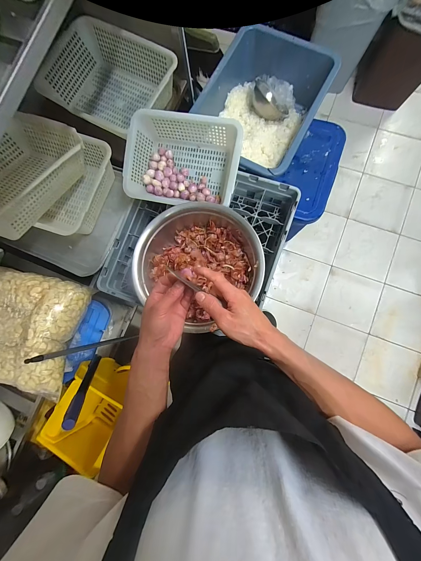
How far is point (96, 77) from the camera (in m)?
0.70
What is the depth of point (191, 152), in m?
0.60
